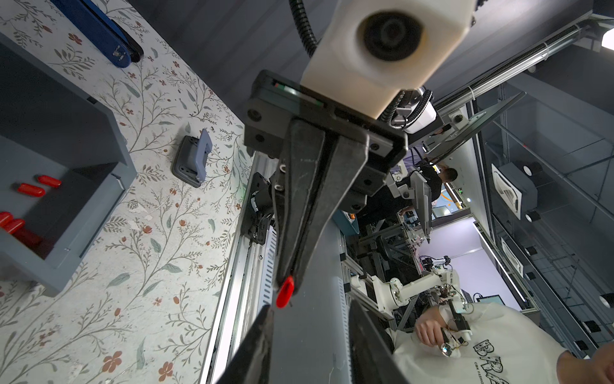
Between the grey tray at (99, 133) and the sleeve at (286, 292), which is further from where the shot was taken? the grey tray
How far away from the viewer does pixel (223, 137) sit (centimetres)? about 58 cm
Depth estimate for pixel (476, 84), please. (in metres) about 0.69 m
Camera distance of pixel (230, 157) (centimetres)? about 57 cm
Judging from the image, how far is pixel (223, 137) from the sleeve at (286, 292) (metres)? about 0.55 m
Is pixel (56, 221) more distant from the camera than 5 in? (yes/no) yes
